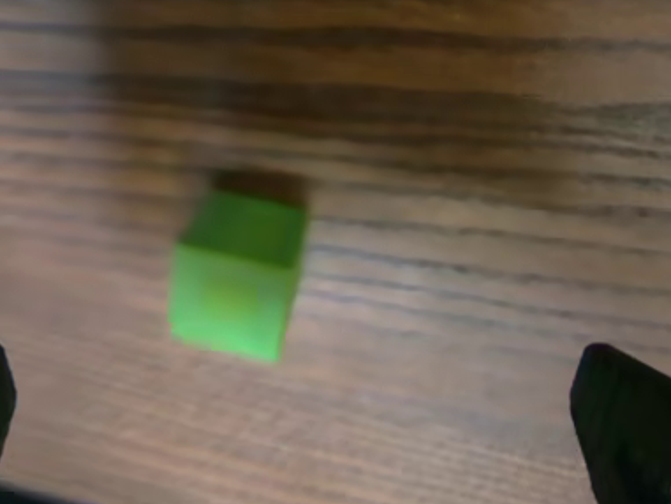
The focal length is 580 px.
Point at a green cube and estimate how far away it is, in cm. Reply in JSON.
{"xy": [238, 251], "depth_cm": 11.7}
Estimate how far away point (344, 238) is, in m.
0.14
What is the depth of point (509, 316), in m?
0.14
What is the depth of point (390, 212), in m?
0.14
